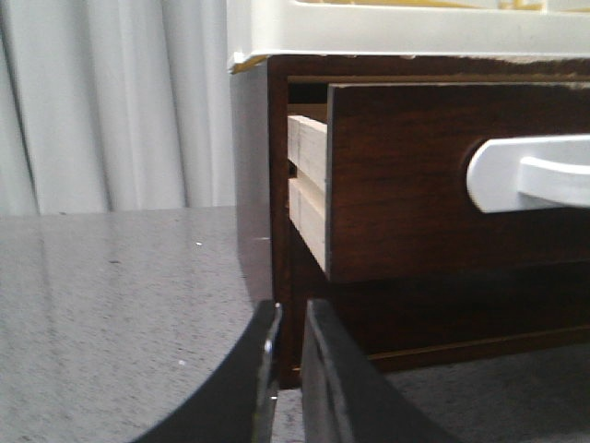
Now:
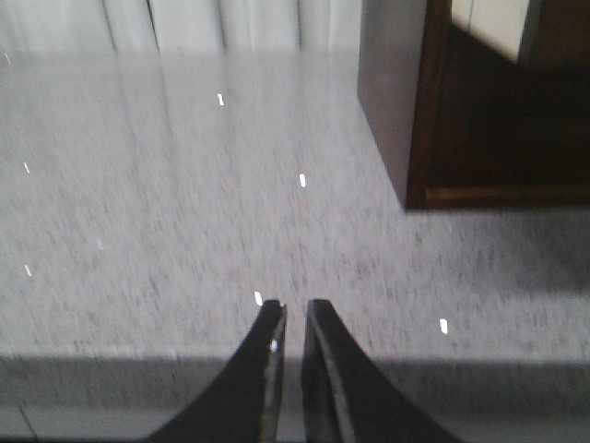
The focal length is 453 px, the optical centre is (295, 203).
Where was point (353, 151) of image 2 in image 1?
[232, 323]
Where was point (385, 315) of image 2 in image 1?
out of view
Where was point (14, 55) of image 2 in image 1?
out of view
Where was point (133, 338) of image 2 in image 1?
out of view
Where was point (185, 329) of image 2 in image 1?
out of view
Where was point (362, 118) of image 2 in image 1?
[242, 285]
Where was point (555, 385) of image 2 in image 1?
out of view
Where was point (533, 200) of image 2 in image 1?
[382, 365]
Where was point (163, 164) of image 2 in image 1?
[35, 359]
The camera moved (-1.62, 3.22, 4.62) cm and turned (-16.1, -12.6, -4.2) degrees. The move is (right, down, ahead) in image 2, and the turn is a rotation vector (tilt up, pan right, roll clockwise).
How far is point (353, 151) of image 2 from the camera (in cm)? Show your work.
In image 1: (232, 323)
Lens distortion: small
Without the rotation = (232, 323) rotated by (16.1, 12.6, 4.2) degrees = (329, 191)
Parallax in y = 191 - 151 = 40 px
Pixels from centre = 191 - 203 = -12 px
Depth = (focal length · move down - pixels from centre · move ahead) / parallax = (453 · 3.22 - (-12) · 4.62) / 40 = (1458.66 - (-55.44)) / 40 = 1514.1 / 40 = 37.9 cm
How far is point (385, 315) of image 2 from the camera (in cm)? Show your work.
In image 1: out of view, so can't triangulate
Depth by eye ≈ 21.4 cm
